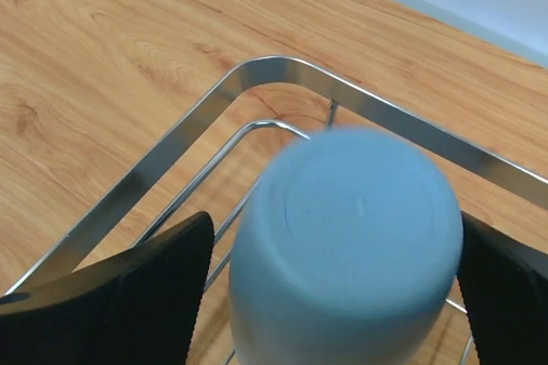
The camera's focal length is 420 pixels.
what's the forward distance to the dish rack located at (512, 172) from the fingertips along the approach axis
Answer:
0.8 centimeters.
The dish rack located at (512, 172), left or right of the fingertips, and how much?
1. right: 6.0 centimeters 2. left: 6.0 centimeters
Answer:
1. right: 6.0 centimeters
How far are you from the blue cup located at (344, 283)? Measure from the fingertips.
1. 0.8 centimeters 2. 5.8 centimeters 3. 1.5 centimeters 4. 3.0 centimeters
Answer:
2. 5.8 centimeters
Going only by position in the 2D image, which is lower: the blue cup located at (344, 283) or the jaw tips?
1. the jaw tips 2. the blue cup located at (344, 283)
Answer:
2. the blue cup located at (344, 283)
